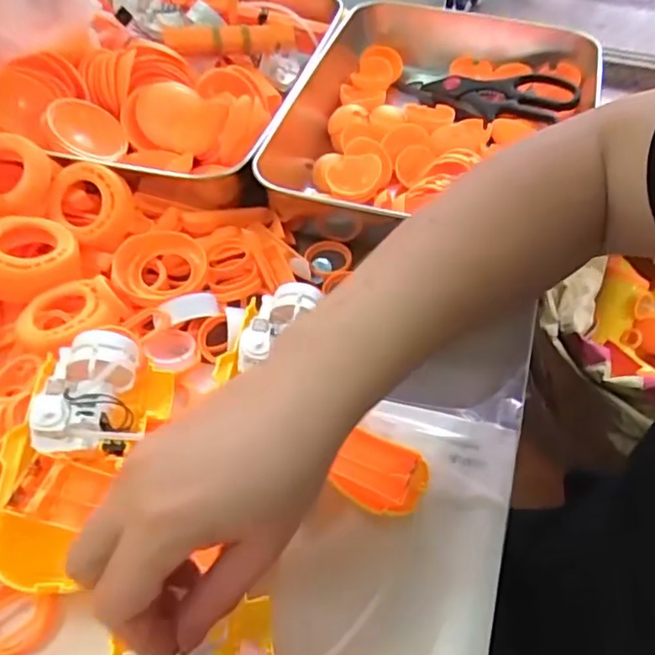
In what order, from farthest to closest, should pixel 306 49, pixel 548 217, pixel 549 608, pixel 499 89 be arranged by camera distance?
pixel 306 49, pixel 499 89, pixel 549 608, pixel 548 217

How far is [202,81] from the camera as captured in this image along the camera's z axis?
52.2cm

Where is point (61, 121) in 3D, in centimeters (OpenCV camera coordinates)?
(-18.7, -14.7, 48.1)

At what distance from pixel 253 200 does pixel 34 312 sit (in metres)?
0.166

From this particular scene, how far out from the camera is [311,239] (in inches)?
18.52

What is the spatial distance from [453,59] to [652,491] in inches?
17.83

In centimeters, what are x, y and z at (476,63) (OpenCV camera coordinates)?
(15.1, -25.8, 58.6)

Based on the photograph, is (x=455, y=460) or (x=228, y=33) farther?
(x=228, y=33)

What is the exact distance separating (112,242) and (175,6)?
278mm

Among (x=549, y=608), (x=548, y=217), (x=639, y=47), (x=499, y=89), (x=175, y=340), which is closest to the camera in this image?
(x=548, y=217)

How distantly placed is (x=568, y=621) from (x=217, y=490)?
8.56 inches

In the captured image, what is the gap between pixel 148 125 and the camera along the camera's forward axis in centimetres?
51.2

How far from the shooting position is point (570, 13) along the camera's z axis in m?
2.284

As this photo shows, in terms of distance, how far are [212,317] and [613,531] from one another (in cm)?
28.0

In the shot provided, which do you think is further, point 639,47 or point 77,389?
point 639,47

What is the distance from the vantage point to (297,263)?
0.433 m

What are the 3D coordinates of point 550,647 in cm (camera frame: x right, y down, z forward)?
(12.2, 17.5, 29.5)

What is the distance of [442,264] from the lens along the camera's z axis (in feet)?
0.850

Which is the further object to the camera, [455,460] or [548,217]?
[455,460]

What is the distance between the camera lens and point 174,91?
0.508 metres

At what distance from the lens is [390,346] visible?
9.67 inches

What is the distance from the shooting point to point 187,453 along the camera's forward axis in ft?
0.741

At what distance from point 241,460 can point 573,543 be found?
21.0 centimetres
